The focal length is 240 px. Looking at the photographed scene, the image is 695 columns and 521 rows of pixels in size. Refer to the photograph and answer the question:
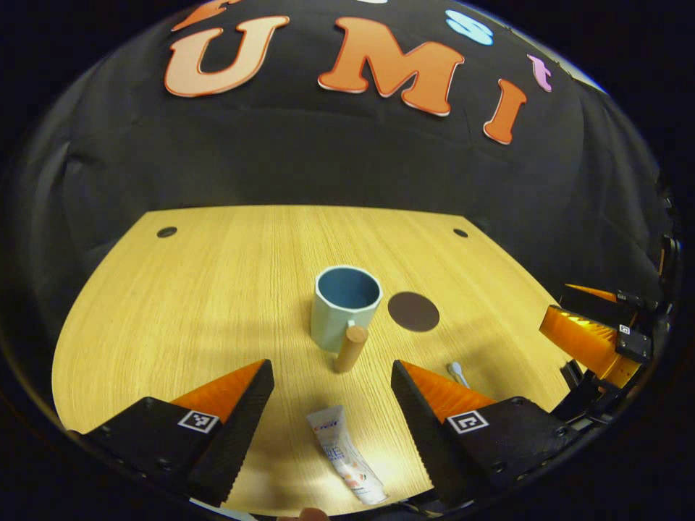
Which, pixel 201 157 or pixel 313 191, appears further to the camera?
pixel 313 191

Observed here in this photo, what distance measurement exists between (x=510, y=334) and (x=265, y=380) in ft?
1.299

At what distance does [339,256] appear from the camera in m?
0.440

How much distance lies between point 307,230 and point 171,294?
1.059ft

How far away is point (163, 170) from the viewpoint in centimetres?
43.4

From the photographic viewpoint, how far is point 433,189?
0.685 metres

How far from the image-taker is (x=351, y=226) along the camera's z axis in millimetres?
563

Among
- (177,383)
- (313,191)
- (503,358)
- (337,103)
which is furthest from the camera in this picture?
(313,191)

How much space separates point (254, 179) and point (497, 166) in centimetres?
79.5

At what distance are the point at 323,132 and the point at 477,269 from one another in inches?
20.98

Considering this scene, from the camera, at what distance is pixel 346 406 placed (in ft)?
0.648

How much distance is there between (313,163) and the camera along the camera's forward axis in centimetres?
56.5

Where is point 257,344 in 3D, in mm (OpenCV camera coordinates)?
(-107, 115, 246)

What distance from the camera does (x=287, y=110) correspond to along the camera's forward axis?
0.440 m

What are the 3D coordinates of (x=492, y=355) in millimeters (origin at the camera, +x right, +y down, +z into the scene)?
(224, 160, 274)

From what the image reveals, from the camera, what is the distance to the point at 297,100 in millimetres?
427

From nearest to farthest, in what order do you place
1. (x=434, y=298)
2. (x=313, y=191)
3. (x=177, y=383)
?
(x=177, y=383) → (x=434, y=298) → (x=313, y=191)

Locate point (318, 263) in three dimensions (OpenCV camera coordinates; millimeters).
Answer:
(-51, 6, 408)

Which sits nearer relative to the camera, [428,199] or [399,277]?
[399,277]

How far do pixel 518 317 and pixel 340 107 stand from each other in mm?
673

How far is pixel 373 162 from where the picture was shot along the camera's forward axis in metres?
0.600

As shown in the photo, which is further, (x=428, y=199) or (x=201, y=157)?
(x=428, y=199)

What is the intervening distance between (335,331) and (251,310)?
0.136 m
